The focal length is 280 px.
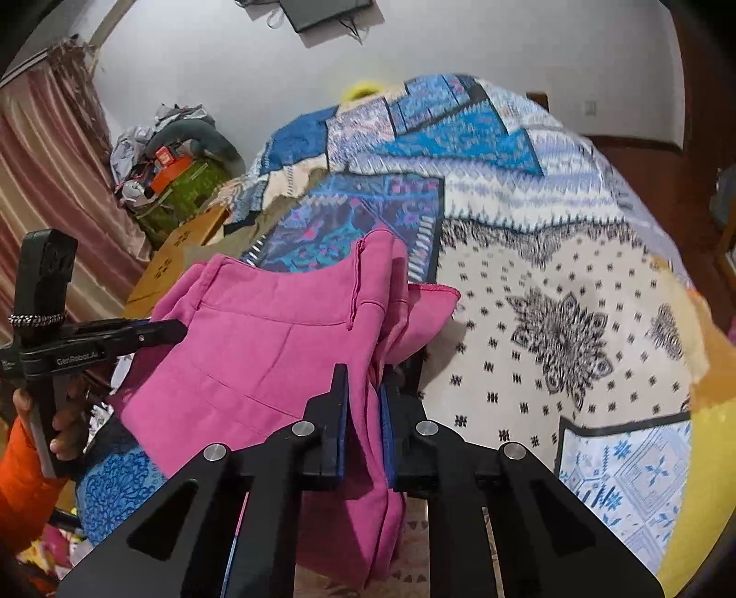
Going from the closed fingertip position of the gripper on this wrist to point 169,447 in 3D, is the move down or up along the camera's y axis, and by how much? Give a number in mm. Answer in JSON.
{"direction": "down", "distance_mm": 48}

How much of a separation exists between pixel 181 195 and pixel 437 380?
1673mm

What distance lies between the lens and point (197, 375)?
0.524 feet

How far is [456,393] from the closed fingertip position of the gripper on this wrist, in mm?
52

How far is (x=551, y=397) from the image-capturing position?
14.0 centimetres

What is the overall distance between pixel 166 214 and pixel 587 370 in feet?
6.279

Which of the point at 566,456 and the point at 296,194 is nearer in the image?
the point at 566,456

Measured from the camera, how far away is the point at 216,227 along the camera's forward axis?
76.5 cm

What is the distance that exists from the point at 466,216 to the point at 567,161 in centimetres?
21.3

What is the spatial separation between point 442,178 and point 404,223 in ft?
0.276

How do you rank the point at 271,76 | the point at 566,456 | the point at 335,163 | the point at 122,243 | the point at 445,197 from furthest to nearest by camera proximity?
the point at 122,243, the point at 271,76, the point at 335,163, the point at 445,197, the point at 566,456

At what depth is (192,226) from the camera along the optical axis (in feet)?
2.724

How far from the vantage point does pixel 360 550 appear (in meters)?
0.074

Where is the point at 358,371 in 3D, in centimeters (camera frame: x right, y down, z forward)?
(0.0, 2.4, 10.2)

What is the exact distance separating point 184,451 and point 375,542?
0.374ft

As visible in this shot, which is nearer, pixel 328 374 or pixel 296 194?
pixel 328 374

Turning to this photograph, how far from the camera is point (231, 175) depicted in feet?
5.368

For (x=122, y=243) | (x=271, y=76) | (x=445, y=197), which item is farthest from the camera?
(x=122, y=243)

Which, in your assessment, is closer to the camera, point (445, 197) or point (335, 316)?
point (335, 316)

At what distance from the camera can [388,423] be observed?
0.080 meters

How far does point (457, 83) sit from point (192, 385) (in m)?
0.713

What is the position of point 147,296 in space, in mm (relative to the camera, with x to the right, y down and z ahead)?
(-621, -28, 664)

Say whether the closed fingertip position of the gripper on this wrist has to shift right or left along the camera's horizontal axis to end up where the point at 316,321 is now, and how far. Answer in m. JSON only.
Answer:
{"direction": "left", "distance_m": 0.025}

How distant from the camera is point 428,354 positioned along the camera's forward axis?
0.163 metres

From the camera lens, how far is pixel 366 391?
0.326ft

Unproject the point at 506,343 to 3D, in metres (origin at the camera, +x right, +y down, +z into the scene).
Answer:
(0.093, 0.024, 0.162)

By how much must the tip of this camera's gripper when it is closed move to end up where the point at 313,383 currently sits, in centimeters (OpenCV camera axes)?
(-2.3, 0.1, 0.2)
